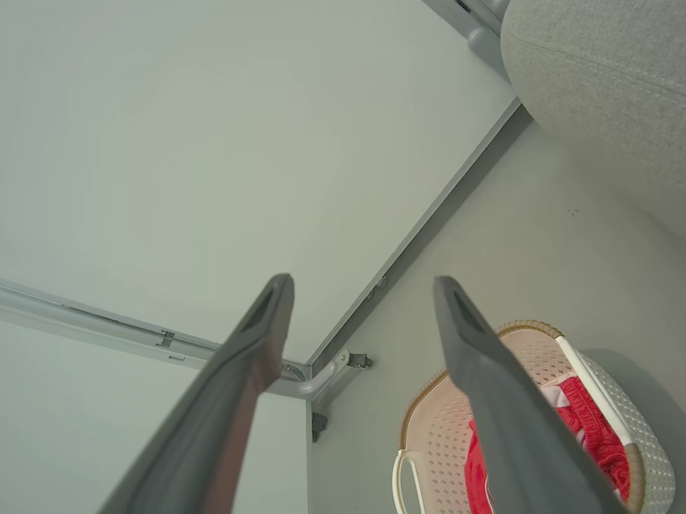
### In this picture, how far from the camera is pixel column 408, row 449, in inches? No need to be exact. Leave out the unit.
20

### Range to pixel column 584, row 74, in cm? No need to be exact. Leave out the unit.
25

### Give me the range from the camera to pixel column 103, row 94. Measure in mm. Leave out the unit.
625

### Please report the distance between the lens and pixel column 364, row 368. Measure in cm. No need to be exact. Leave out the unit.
95

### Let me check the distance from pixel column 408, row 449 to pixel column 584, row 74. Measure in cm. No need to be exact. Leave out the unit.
49

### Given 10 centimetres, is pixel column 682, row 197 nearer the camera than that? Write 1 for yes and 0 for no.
0

